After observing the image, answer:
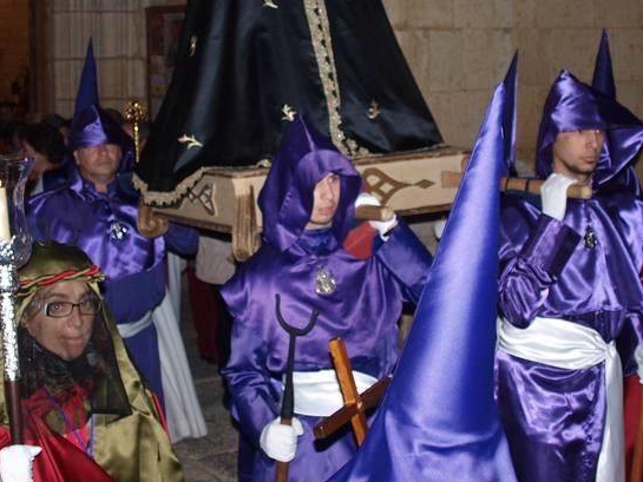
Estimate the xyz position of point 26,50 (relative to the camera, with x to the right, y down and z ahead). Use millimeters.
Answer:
(-2800, -1815, 12191)

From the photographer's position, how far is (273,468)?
436cm

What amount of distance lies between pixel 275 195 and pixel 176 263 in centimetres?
320

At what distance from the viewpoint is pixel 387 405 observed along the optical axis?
2183 mm

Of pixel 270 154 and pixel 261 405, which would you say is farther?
pixel 270 154

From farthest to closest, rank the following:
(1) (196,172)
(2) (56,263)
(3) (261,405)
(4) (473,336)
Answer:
(1) (196,172)
(3) (261,405)
(2) (56,263)
(4) (473,336)

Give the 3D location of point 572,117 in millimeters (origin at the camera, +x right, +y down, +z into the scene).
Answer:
(891, -438, 4533)

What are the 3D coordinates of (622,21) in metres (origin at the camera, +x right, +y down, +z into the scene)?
(2.24, -1.63, 9.44)

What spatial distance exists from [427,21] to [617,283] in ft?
13.5

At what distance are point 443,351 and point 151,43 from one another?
9654 millimetres

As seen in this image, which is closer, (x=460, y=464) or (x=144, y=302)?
(x=460, y=464)

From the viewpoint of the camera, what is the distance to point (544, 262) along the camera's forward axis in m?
4.36

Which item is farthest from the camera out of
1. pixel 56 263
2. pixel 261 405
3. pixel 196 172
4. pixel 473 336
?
pixel 196 172

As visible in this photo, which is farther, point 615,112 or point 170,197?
point 170,197

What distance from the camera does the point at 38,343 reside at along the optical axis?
3333 millimetres

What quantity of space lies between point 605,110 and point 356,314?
116cm

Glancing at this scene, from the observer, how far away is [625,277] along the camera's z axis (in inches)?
178

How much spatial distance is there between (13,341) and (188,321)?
22.4 feet

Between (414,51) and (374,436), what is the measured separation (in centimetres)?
627

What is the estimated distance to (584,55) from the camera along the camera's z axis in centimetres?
928

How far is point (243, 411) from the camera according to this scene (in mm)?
4385

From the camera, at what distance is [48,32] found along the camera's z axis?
38.6 ft

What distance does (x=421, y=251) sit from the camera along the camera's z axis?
4454mm
